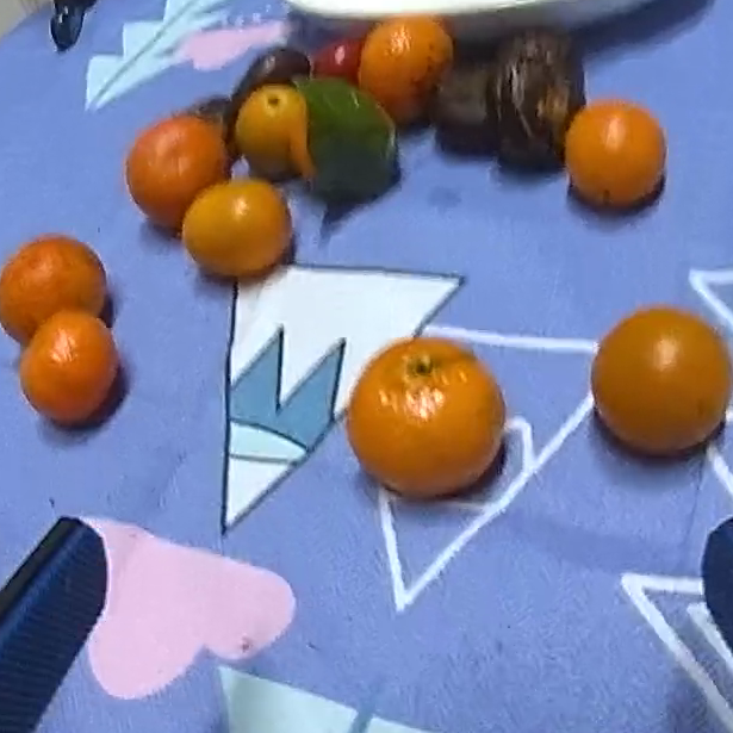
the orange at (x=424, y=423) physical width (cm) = 3.9
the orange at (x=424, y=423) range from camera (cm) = 17.3
